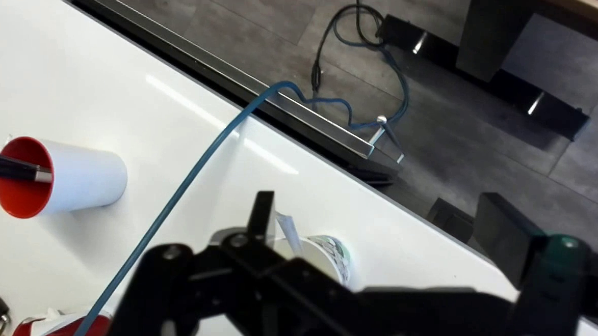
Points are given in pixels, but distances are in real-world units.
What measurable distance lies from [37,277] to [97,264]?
11.3cm

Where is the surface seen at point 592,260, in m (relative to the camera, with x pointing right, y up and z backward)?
(0.087, -0.028, -0.110)

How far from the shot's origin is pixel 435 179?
3.956ft

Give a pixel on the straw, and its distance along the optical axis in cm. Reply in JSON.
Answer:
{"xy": [289, 231], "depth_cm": 27.7}

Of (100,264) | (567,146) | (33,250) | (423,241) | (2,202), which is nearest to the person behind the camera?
(423,241)

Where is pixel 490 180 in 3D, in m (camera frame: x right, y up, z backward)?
(0.596, -0.040, -1.156)

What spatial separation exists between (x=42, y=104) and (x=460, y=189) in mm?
1101

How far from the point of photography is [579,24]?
502 mm

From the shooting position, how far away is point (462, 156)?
1.183m

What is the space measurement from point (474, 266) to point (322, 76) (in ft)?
3.461

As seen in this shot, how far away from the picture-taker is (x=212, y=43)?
4.833 ft

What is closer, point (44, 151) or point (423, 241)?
point (423, 241)

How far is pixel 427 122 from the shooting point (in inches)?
47.97

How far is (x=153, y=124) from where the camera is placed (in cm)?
49.6

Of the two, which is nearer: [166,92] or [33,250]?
[166,92]

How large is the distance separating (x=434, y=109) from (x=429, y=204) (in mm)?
311

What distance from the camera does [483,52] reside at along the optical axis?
822mm

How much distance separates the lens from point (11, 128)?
22.78 inches

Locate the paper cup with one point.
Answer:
[334,251]
